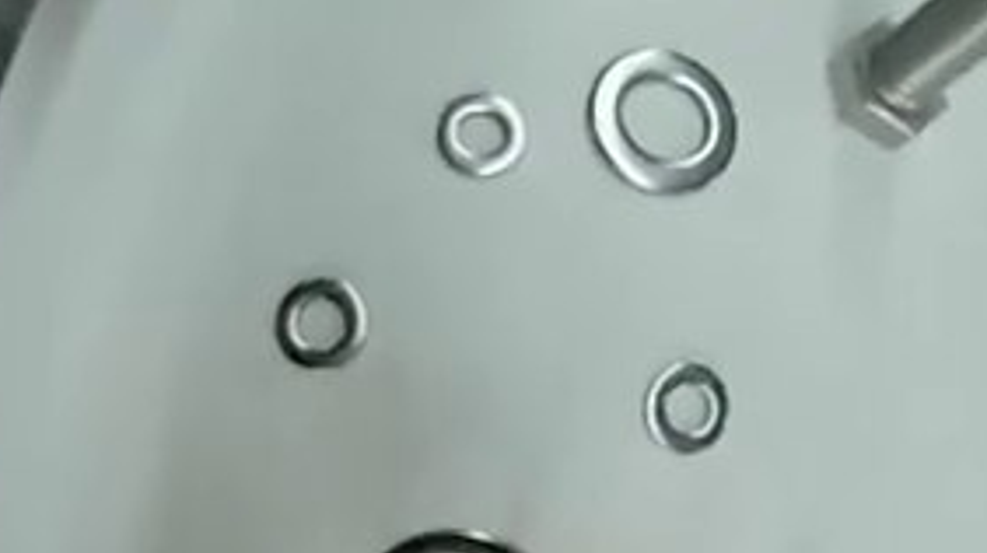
In normalised coordinates running from -1 at the right edge to +1 at the left edge, is the small washer near (313, 292)'s horizontal coordinate positive or negative?
Positive.

Suppose a bug flipped the camera feed horizontally. Would the small washer near (313, 292) then show up to the left or right of the large bolt near (897, 75)?
Right.

Tearing strips off a print of this image starting at its top, which of the large bolt near (897, 75) or the small washer near (313, 292) is torn away first?
The large bolt.

Starting a slow downward pan at the top of the picture, which would a viewer see before the other: the small washer near (313, 292) or the large bolt near (897, 75)?
The large bolt.

